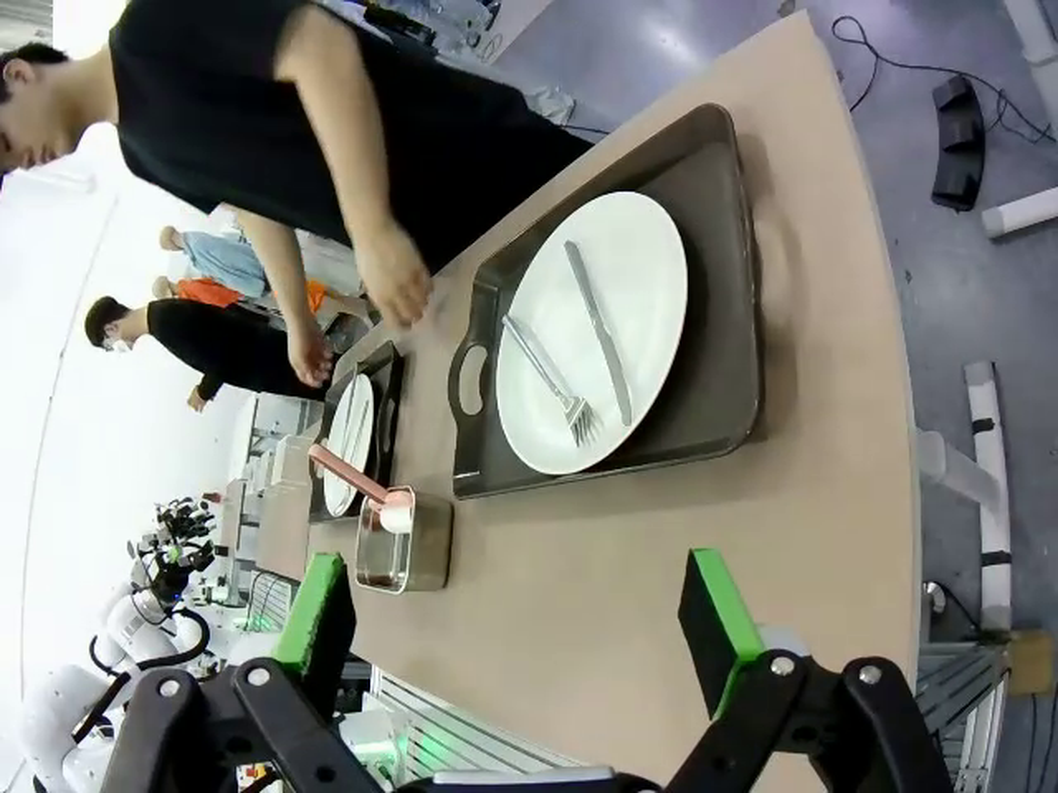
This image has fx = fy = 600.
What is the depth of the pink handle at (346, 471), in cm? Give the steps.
Actual size ≈ 11.0 cm
Edge pixels: (310, 447), (385, 498)
Size in pixels = √((385 - 310)² + (498 - 447)²) = 91 px
Depth = focal length · actual size / size in pixels = 600 · 11.0 / 91 = 72.5 cm
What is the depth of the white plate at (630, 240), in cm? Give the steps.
Actual size ≈ 25.4 cm
Edge pixels: (545, 471), (638, 194)
Size in pixels = √((638 - 545)² + (471 - 194)²) = 292 px
Depth = focal length · actual size / size in pixels = 600 · 25.4 / 292 = 52.2 cm
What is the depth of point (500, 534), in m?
0.598
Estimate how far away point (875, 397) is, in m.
0.304
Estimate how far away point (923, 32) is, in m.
1.106
